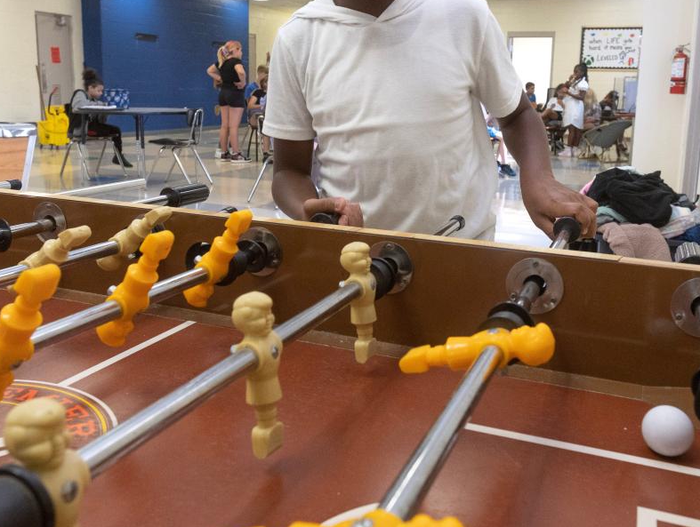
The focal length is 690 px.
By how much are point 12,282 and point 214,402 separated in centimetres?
44

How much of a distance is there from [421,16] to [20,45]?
1050 centimetres

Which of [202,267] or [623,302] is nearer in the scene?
[623,302]

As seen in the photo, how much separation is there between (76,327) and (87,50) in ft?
38.0

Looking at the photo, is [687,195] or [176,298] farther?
[687,195]

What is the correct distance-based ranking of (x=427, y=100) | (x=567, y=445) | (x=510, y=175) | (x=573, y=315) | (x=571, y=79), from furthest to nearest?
(x=571, y=79) → (x=510, y=175) → (x=427, y=100) → (x=573, y=315) → (x=567, y=445)

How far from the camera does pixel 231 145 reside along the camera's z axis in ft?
29.2

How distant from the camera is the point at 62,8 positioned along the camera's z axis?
1076 centimetres

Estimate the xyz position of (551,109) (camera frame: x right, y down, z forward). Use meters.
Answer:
(3.25, -2.48, 10.83)

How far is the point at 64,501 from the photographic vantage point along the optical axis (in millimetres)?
443

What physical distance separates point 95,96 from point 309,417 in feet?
26.9

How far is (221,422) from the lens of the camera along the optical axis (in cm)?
75

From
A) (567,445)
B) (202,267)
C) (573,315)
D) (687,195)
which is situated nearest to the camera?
(567,445)

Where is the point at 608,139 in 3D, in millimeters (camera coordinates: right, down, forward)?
(3531, -1685, 9105)

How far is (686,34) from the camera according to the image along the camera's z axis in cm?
463

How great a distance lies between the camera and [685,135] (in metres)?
4.34

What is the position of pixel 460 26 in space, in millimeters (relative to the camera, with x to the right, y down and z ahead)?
(237, -510, 1447)

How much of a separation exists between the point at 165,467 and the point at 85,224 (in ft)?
2.20

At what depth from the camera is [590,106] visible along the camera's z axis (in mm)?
11281

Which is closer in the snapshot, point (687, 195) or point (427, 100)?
point (427, 100)

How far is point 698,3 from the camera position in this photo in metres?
4.28

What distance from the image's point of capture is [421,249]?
36.1 inches

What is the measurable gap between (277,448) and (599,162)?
976cm
